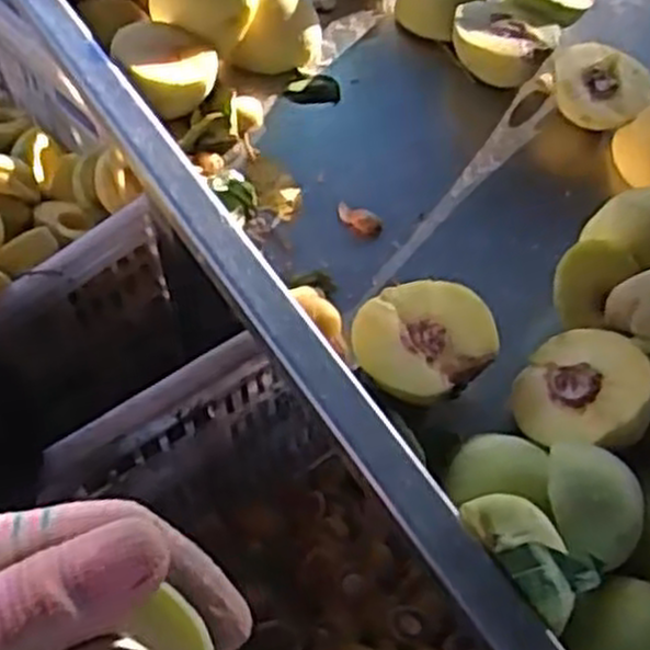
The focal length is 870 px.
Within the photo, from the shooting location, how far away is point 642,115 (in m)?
0.505

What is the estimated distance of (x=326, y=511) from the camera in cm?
72.1

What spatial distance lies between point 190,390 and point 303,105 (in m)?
0.195

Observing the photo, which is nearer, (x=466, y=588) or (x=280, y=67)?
(x=466, y=588)

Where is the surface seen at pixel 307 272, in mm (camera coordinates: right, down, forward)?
(-9, -28, 458)

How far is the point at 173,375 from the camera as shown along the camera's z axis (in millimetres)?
561

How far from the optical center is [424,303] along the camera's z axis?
1.377 feet

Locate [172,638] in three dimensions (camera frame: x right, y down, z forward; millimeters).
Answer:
(-39, 80, 222)

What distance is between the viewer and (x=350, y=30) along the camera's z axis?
0.580 meters

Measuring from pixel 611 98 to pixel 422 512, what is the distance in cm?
30.5

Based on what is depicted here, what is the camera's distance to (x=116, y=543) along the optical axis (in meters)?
0.211

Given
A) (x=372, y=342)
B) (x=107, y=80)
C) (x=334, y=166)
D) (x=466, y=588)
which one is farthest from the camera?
(x=334, y=166)

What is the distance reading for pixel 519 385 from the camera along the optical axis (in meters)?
0.412

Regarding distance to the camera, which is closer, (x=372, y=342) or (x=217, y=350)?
(x=372, y=342)

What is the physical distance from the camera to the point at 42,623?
201 mm

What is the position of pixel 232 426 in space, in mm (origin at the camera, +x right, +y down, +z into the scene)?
(-68, 75, 637)

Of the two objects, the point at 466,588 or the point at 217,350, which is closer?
the point at 466,588

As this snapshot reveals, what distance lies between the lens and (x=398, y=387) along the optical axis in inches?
15.57

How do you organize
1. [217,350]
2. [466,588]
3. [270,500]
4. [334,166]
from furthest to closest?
[270,500]
[217,350]
[334,166]
[466,588]

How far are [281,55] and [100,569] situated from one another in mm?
406

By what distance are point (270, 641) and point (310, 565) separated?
7.1cm

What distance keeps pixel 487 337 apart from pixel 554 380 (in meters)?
0.037

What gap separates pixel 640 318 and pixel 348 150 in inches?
8.18
